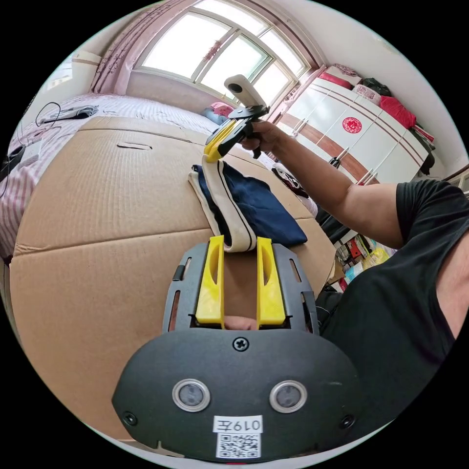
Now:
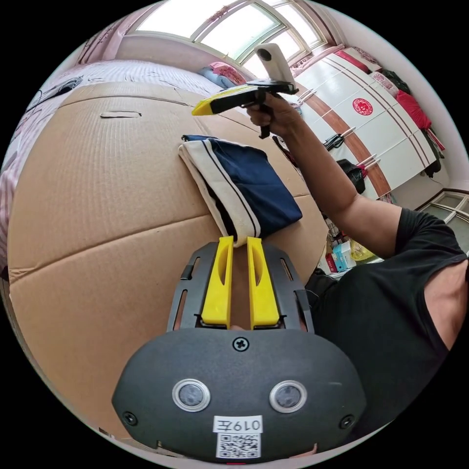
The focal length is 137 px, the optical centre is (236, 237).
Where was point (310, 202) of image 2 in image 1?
[313, 224]
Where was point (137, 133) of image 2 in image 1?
[148, 161]
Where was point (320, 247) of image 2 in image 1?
[328, 266]
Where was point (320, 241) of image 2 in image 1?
[327, 260]
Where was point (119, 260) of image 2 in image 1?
[121, 255]
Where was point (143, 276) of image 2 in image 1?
[141, 272]
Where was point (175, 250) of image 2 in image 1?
[174, 255]
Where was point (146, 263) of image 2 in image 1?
[145, 261]
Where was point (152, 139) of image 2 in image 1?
[161, 168]
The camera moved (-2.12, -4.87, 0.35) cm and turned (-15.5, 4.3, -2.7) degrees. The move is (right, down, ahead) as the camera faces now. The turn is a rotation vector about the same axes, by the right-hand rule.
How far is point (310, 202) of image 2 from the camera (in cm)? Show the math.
In image 1: (313, 224)
Lens distortion: too large to triangulate
Estimated depth ~ 73.9 cm
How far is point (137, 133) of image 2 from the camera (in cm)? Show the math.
In image 1: (148, 161)
Lens distortion: too large to triangulate
Estimated depth ~ 20.4 cm
